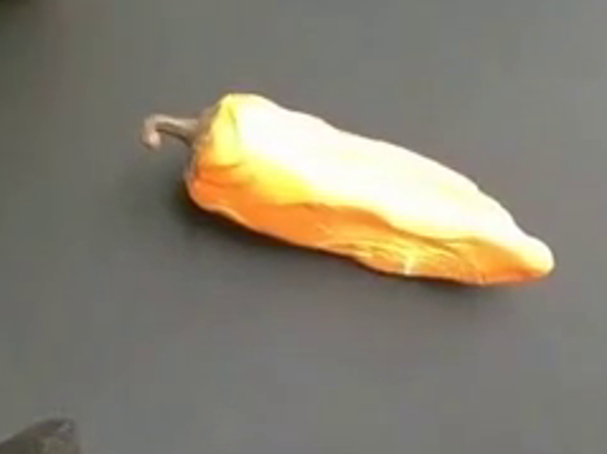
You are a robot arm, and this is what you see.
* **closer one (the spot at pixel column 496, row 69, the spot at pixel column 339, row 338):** spot at pixel column 339, row 338
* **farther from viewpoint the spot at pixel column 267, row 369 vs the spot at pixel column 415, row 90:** spot at pixel column 415, row 90
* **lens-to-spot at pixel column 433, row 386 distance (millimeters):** 268
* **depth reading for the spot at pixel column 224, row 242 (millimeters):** 269
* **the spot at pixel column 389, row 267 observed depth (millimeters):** 276
